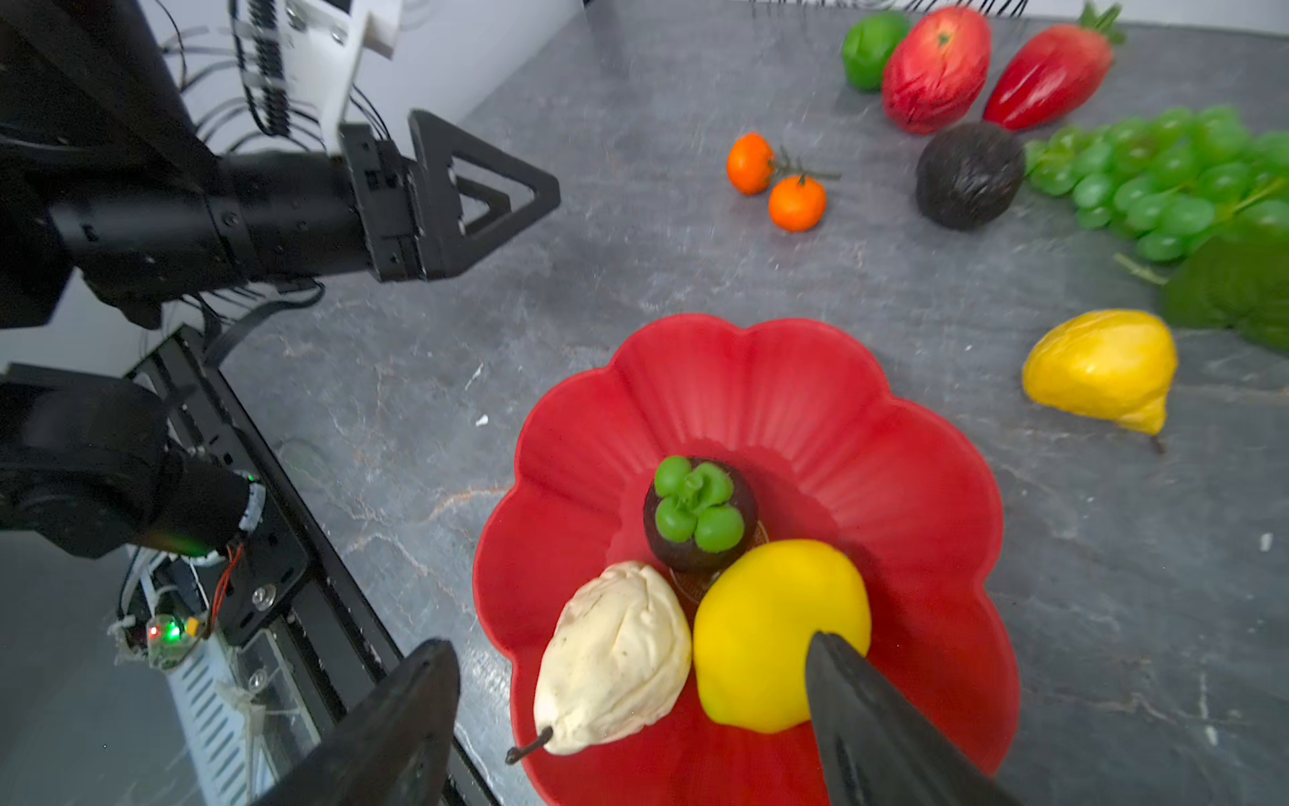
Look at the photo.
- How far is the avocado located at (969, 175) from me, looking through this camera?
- 0.289 m.
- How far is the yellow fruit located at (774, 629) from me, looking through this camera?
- 0.188 m.
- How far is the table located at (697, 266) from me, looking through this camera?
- 0.375 m.
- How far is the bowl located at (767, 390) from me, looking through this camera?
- 0.282 m.
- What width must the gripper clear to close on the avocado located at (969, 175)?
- 0.064 m.
